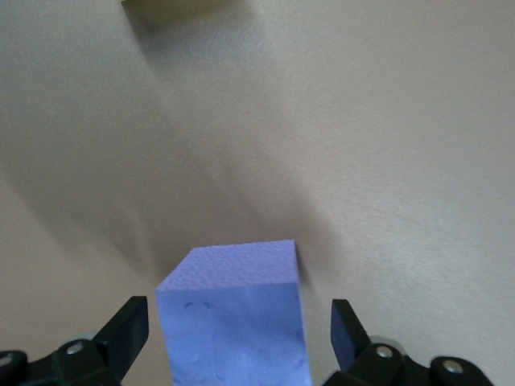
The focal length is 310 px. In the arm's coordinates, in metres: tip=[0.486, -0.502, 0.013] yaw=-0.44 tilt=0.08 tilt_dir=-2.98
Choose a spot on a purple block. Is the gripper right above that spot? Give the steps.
Purple block: at (233, 318)
Spot straight below the gripper: (240, 314)
Error right in the picture ≈ 0.004 m
Error up in the picture ≈ 0.022 m
Picture right, in the arm's axes = (cos(yaw), sin(yaw)) = (cos(-0.44), sin(-0.44)) = (0.905, -0.426)
Picture up, in the arm's axes = (-sin(yaw), cos(yaw)) = (0.426, 0.905)
Move = error right × picture right + error up × picture up = 0.004 × (0.905, -0.426) + 0.022 × (0.426, 0.905) = (0.013, 0.018) m
New position = tip + move = (0.486, -0.502) + (0.013, 0.018) = (0.499, -0.484) m
Length of the move = √(0.013² + 0.018²) = 0.022 m
Lined up (within 0.02 m)? 0.022 ≥ 0.02, so no
